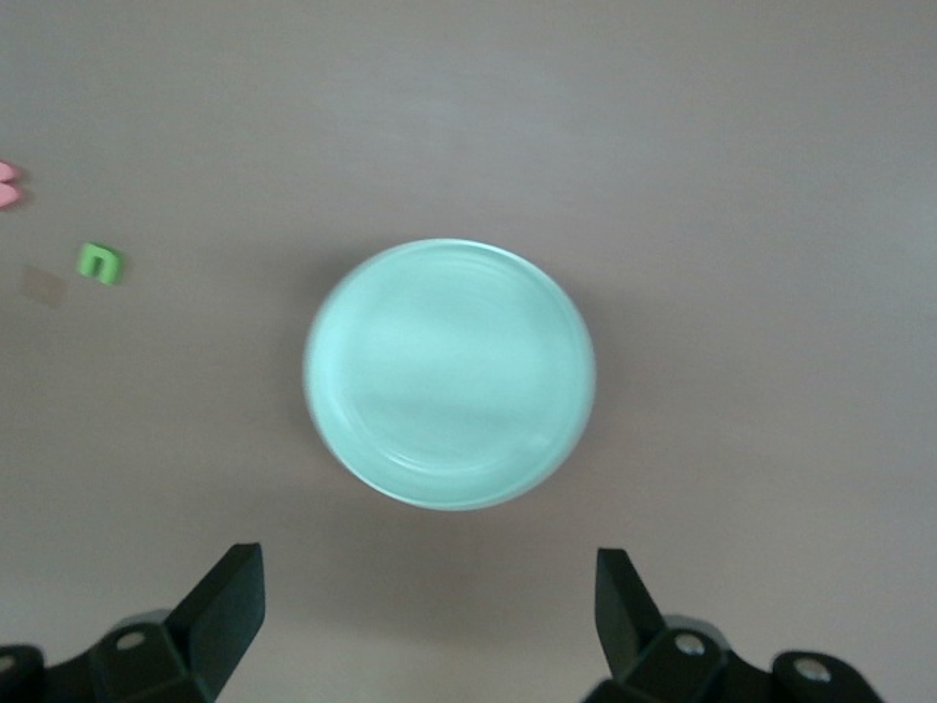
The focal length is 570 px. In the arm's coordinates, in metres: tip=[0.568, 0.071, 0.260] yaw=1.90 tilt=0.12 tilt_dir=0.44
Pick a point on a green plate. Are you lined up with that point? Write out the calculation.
Green plate: at (450, 375)
Where the gripper would land: (448, 352)
Gap right in the picture ≈ 0.001 m
Gap up in the picture ≈ -0.017 m
Picture right, in the arm's axes = (cos(yaw), sin(yaw)) = (cos(1.90), sin(1.90)) = (-0.323, 0.946)
Picture up, in the arm's axes = (-sin(yaw), cos(yaw)) = (-0.946, -0.323)
Move = gap right × picture right + gap up × picture up = 0.001 × (-0.323, 0.946) + (-0.017) × (-0.946, -0.323) = (0.016, 0.006) m
Goal = tip + move = (0.568, 0.071) + (0.016, 0.006) = (0.584, 0.077) m
Distance to move = √(0.016² + 0.006²) = 0.017 m
Lined up (within 0.02 m)? 0.017 < 0.02, so yes
